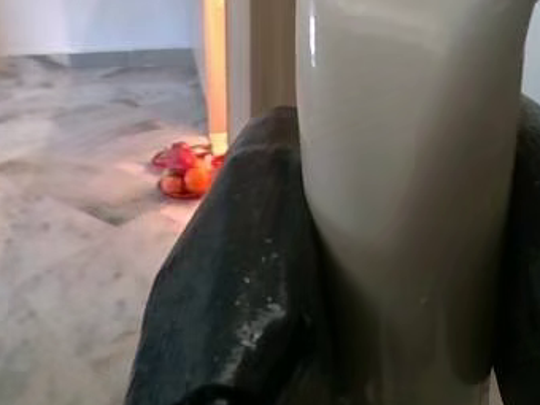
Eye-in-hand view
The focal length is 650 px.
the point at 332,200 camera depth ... 60mm
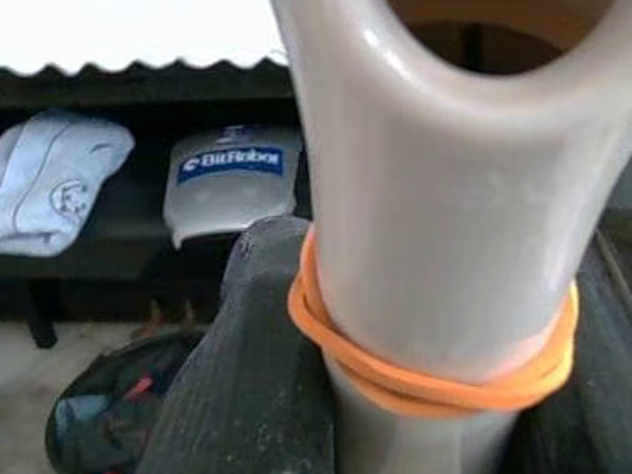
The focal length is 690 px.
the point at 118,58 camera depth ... 851mm
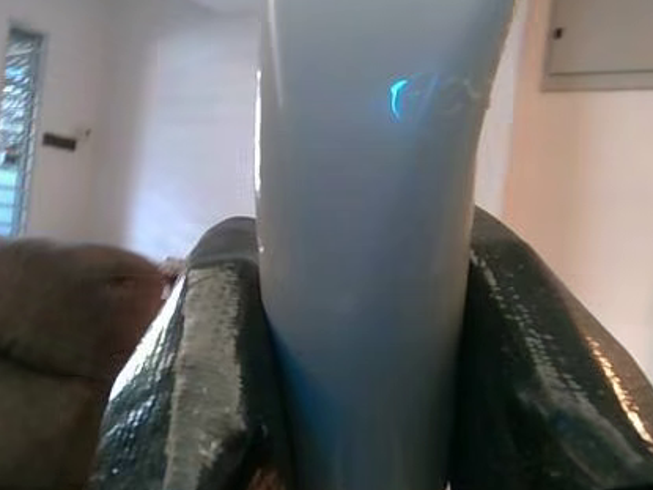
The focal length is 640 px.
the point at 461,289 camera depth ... 61mm
